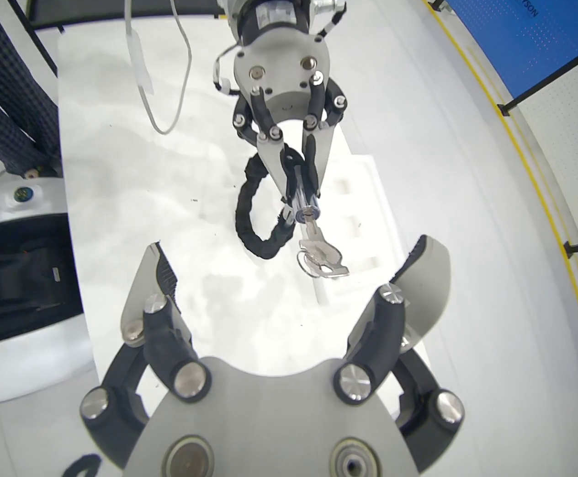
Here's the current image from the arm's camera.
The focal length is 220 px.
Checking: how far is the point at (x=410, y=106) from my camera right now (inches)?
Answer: approx. 64.5 inches
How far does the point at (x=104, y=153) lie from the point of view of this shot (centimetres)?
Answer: approx. 38.3 centimetres
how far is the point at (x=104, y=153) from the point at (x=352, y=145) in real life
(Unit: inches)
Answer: approx. 52.6 inches
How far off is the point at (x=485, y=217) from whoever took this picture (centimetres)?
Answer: approx. 157.4 centimetres
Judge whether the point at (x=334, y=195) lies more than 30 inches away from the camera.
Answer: no
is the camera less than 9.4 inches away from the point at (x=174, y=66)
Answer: no
